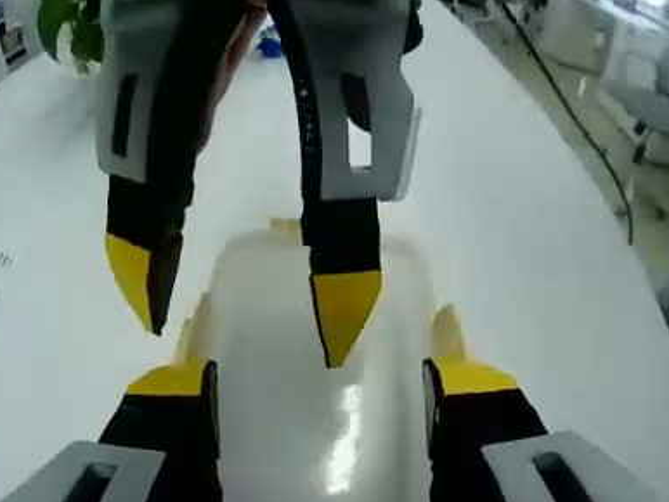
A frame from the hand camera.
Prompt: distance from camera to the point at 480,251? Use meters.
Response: 0.281 meters

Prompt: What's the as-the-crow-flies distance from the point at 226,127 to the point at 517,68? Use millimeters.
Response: 3126 millimeters

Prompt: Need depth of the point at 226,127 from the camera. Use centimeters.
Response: 39.3 centimeters

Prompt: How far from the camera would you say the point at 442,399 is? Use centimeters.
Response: 8.5 centimeters

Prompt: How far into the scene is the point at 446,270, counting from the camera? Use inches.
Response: 10.6 inches

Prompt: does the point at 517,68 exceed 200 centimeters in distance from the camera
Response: yes

